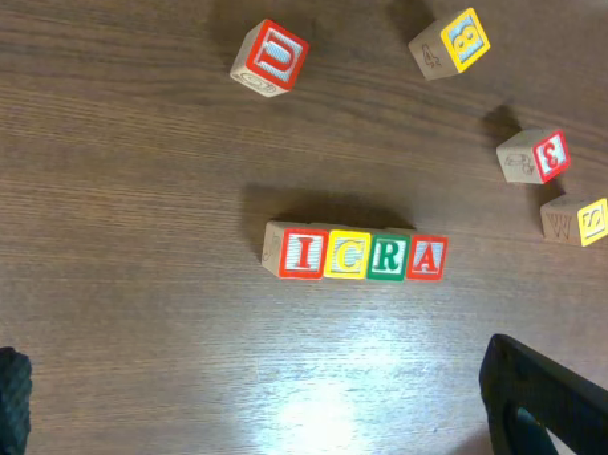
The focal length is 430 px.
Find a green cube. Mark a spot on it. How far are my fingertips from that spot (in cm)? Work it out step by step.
Where the fingertips would meet: pixel (237, 369), depth ≈ 9.5 cm
Green cube: pixel (390, 244), depth ≈ 27.7 cm
Ahead = object depth - fingertip depth = 27.7 - 9.5 = 18.2 cm
Right of the fingertips ≈ 9.7 cm
Down from the fingertips ≈ -1.6 cm
Distance = sqrt(ahead^2 + right^2 + down^2) = sqrt(18.2^2 + 9.7^2 + (-1.6)^2) = 20.7 cm
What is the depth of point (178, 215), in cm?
26.5
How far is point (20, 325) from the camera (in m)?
0.247
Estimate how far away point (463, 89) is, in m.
0.315
